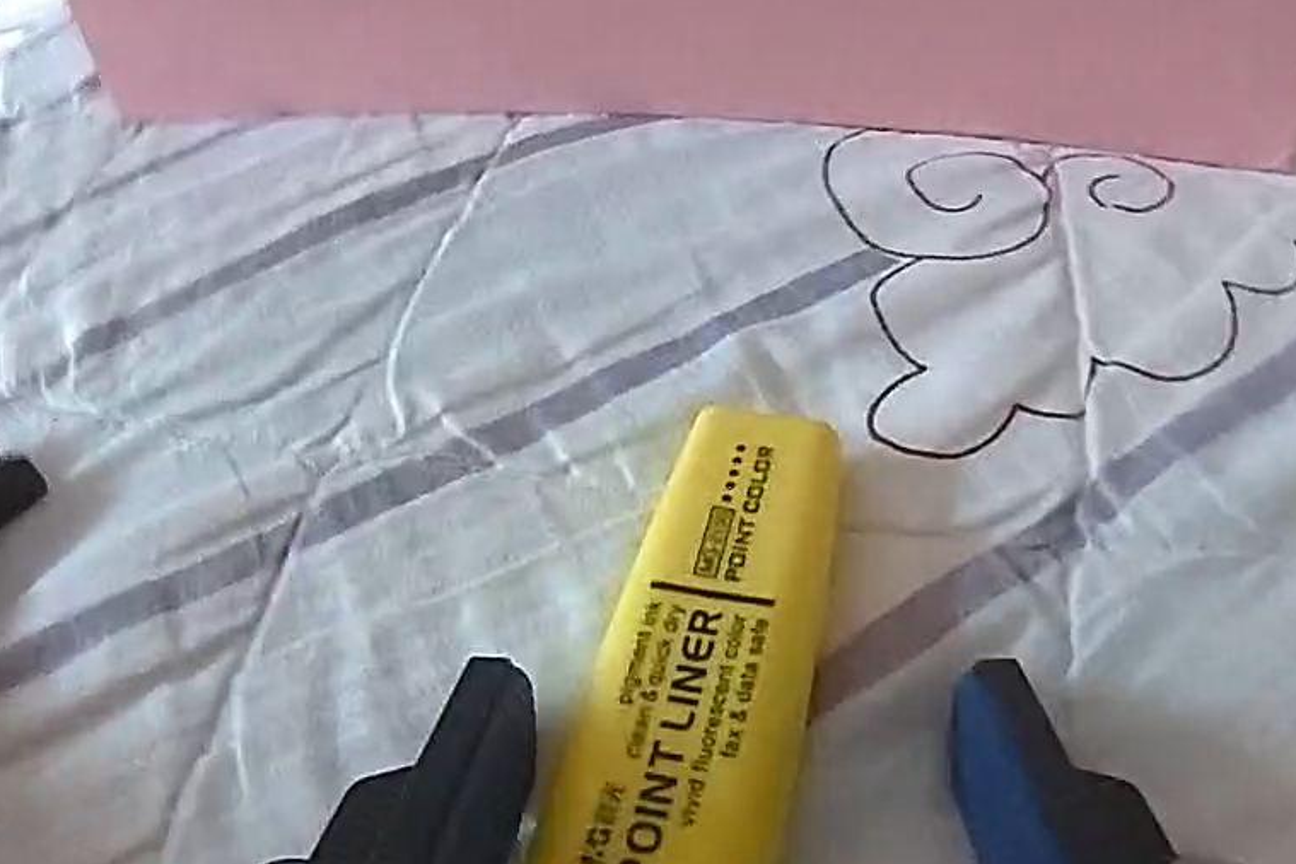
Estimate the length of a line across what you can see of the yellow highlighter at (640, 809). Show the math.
True size ≈ 2.5 cm
Endpoints: (552, 781), (777, 854)
Size in the image = √((777 - 552)² + (854 - 781)²) = 237 px
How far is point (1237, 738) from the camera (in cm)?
11.1
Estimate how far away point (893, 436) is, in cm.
14.7
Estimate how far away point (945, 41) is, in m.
0.181
